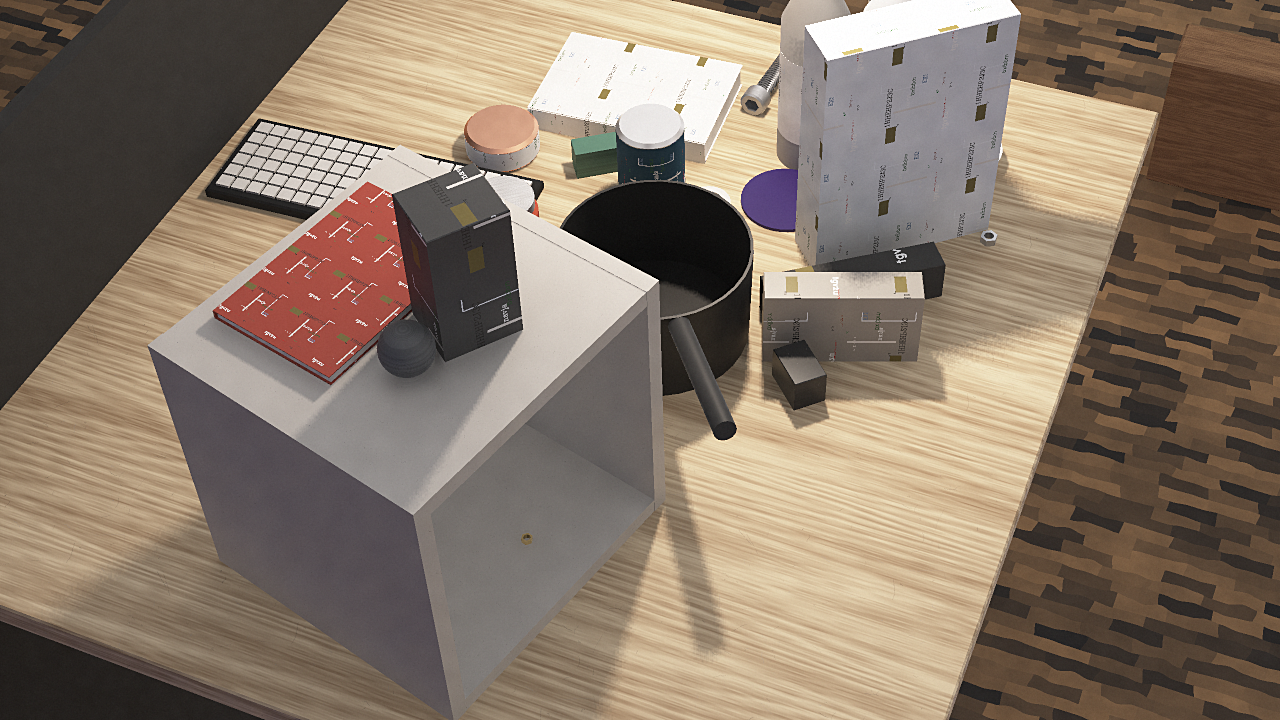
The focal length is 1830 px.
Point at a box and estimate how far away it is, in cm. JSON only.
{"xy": [459, 260], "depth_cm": 140.9}
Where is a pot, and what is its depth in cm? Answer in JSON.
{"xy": [689, 274], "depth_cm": 195.3}
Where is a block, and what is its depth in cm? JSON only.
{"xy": [594, 155], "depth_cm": 204.6}
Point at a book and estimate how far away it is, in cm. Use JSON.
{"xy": [328, 289], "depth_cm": 152.4}
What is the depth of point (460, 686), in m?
1.572
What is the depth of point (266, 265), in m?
1.560
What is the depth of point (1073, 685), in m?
2.655
